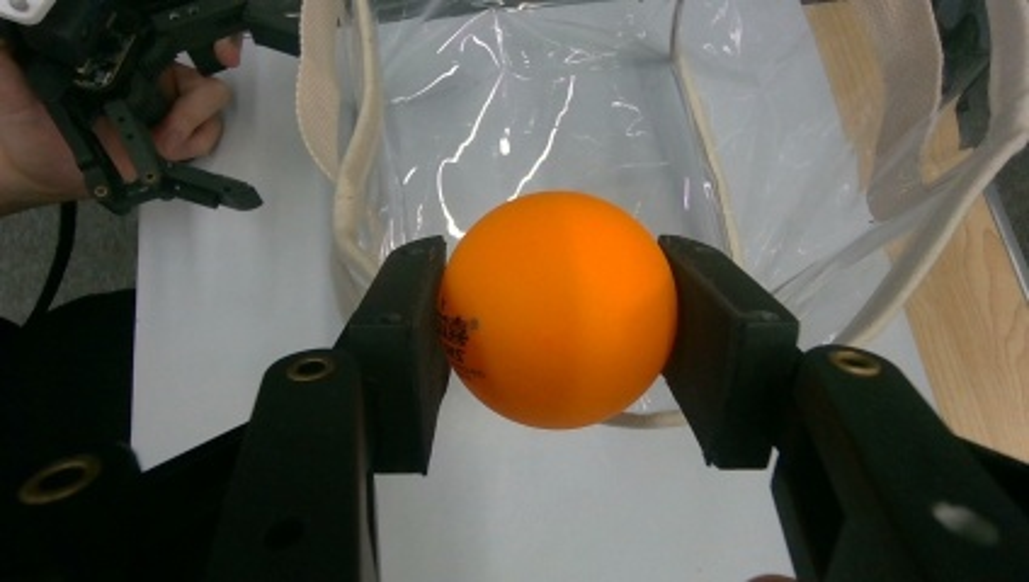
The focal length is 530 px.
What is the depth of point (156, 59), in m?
0.285
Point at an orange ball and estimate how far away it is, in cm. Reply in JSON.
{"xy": [559, 284], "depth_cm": 8.6}
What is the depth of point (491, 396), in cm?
9.3
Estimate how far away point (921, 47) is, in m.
0.190
